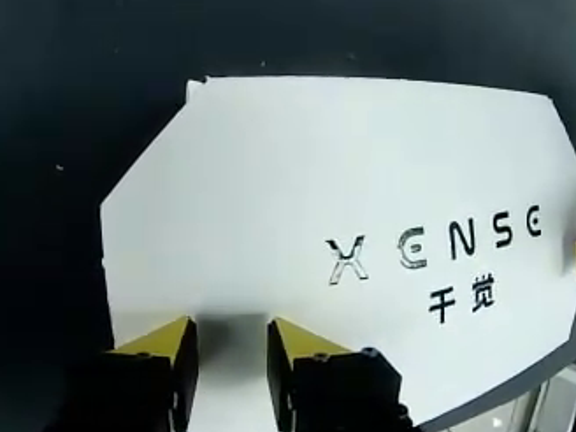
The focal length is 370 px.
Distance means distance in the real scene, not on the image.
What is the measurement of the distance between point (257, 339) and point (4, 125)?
0.142 m

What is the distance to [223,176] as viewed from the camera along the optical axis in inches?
4.74

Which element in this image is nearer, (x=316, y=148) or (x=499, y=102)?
(x=316, y=148)

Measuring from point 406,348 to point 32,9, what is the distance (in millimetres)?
230

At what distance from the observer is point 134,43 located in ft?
0.467

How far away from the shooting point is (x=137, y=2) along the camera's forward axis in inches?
5.56

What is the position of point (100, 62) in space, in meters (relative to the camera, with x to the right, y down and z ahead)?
(-0.082, -0.068, 0.139)

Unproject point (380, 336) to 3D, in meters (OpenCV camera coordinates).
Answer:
(0.037, 0.047, 0.139)

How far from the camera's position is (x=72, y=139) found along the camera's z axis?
5.41 inches

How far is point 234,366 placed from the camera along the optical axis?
120 millimetres

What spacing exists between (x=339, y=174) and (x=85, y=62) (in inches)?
4.74

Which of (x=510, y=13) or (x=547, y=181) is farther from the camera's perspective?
(x=510, y=13)

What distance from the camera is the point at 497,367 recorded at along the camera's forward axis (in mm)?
161

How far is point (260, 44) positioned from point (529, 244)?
0.168 meters

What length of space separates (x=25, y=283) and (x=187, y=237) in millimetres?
88

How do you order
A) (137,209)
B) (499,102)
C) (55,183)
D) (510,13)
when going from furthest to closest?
(510,13) > (499,102) > (55,183) > (137,209)

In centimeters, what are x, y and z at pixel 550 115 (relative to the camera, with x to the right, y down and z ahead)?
(15.9, -5.4, 17.4)

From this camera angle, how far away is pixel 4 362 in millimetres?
130

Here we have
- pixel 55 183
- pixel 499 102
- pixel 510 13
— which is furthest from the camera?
pixel 510 13

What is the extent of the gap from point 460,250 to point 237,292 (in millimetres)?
96

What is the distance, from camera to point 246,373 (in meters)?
0.121

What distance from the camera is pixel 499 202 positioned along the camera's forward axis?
156 mm

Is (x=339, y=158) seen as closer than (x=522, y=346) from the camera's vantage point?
Yes
